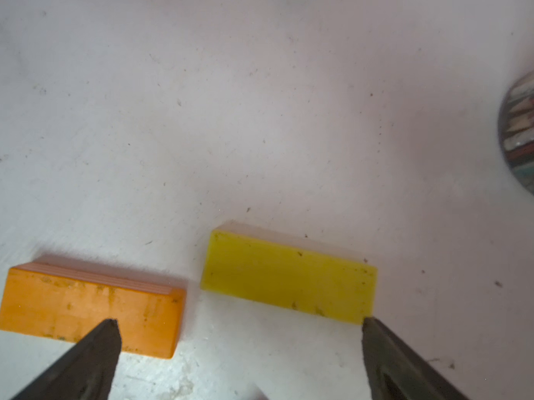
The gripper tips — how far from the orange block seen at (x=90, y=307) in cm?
Looks like 8.4 cm.
